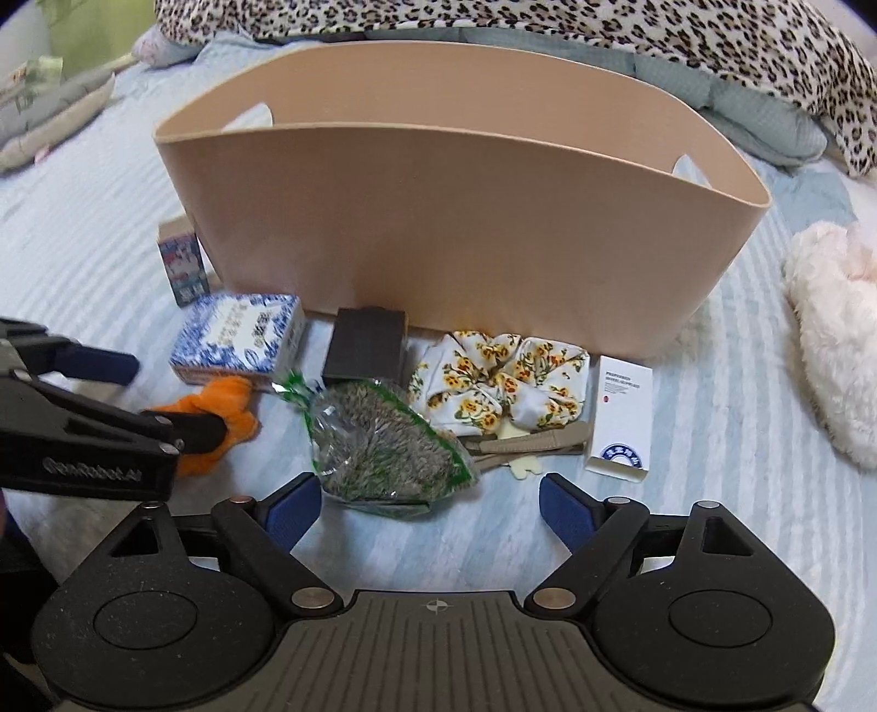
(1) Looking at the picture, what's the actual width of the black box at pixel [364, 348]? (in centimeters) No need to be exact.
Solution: About 3 centimeters across.
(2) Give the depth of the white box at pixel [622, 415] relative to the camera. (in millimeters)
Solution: Around 179 millimeters.
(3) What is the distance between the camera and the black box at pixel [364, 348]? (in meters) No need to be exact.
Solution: Roughly 0.17 meters.
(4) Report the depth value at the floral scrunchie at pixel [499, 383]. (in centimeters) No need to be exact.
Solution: 18 centimeters or so.
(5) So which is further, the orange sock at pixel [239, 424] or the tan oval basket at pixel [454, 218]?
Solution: The more distant is the orange sock.
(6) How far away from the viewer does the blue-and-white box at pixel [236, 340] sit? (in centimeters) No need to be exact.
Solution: Close to 18 centimeters.
